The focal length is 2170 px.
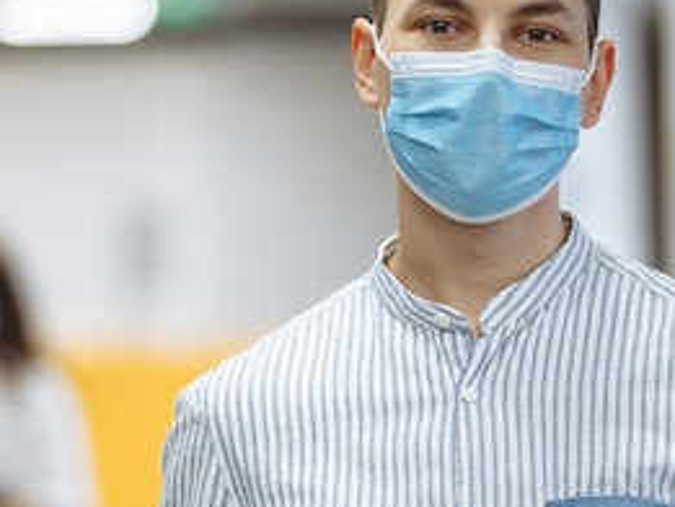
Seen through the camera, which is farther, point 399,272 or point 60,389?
point 60,389

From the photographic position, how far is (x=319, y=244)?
14.8 m

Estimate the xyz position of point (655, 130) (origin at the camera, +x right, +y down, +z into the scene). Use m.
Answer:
(1.73, -0.67, 11.85)

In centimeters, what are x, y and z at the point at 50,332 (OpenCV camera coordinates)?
(-200, 55, 1512)

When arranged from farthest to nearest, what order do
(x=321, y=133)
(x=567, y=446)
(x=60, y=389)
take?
(x=321, y=133) → (x=60, y=389) → (x=567, y=446)

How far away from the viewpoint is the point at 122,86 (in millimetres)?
16393

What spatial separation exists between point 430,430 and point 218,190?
13.4m

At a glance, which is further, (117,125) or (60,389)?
(117,125)

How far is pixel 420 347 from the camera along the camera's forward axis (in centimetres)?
176

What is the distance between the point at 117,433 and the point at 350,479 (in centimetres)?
1110

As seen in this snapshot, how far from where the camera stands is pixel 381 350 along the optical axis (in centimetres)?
178

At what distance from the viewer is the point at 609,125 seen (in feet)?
37.9

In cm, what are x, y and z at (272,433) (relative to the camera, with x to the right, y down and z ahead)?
(-5, 15, 175)

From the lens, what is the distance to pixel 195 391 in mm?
1790

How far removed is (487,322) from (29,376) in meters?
3.48

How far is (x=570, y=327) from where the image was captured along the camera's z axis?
1.75m

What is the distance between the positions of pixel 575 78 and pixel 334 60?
1315 centimetres

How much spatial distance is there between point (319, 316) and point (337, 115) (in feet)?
42.8

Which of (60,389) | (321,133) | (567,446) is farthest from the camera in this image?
(321,133)

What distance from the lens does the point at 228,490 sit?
5.80 feet

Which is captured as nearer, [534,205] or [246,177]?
[534,205]

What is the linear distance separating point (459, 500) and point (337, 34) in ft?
43.7

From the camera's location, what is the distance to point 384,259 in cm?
185
